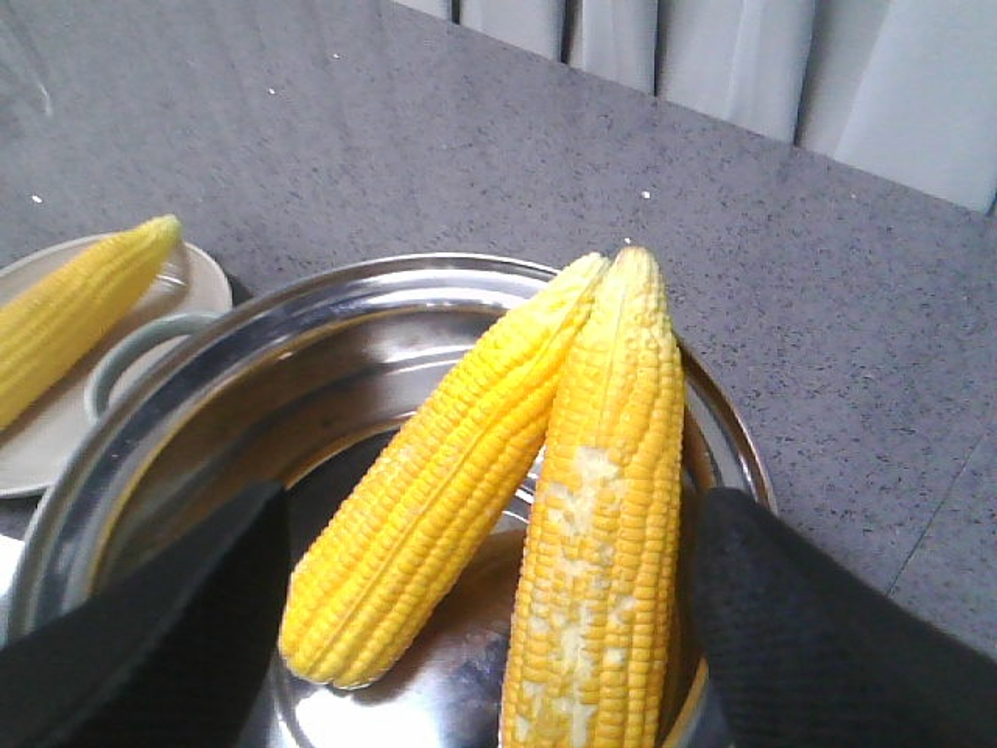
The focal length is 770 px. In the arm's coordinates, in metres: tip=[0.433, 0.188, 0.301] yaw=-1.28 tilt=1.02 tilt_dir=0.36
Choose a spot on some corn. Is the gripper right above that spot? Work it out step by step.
Corn: pixel (583, 684)
Where the gripper would land: (536, 739)
Offset right in the picture ~ 0.014 m
Offset up in the picture ~ 0.012 m
Picture right, in the arm's axes = (cos(yaw), sin(yaw)) = (cos(-1.28), sin(-1.28)) = (0.287, -0.958)
Picture up, in the arm's axes = (-sin(yaw), cos(yaw)) = (0.958, 0.287)
Move = offset right * picture right + offset up * picture up = 0.014 * (0.287, -0.958) + 0.012 * (0.958, 0.287) = (0.016, -0.010) m
New position = tip + move = (0.433, 0.188) + (0.016, -0.010) = (0.449, 0.178) m
Distance to move = sqrt(0.016**2 + (-0.010)**2) = 0.019 m
Lined up (within 0.02 m)? 0.019 < 0.02, so yes
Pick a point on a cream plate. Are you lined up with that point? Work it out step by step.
Cream plate: pixel (42, 437)
Where the gripper would land: (536, 739)
Offset right in the picture ~ -0.284 m
Offset up in the picture ~ 0.180 m
Picture right, in the arm's axes = (cos(yaw), sin(yaw)) = (cos(-1.28), sin(-1.28)) = (0.287, -0.958)
Picture up, in the arm's axes = (-sin(yaw), cos(yaw)) = (0.958, 0.287)
Move = offset right * picture right + offset up * picture up = -0.284 * (0.287, -0.958) + 0.180 * (0.958, 0.287) = (0.091, 0.324) m
New position = tip + move = (0.433, 0.188) + (0.091, 0.324) = (0.524, 0.512) m
Distance to move = sqrt(0.091**2 + 0.324**2) = 0.337 m
Lined up (within 0.02 m)? 0.337 >= 0.02, so no
